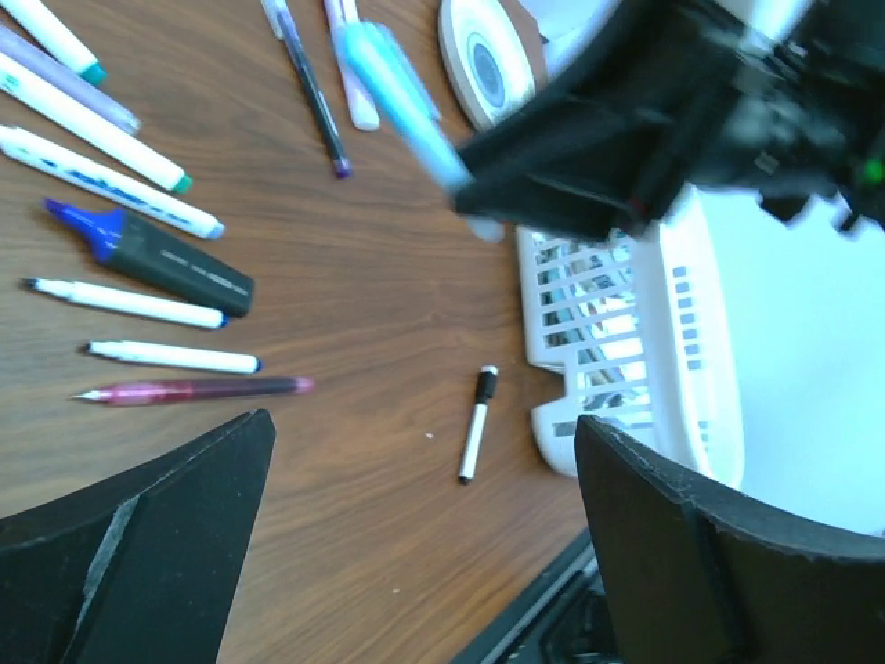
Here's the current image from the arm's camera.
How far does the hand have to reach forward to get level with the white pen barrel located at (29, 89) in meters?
Still 0.145 m.

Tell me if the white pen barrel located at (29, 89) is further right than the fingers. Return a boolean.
False

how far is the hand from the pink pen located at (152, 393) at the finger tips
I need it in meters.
0.157 m away.

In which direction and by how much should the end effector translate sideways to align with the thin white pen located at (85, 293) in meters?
Roughly 0.147 m left for the thin white pen located at (85, 293).

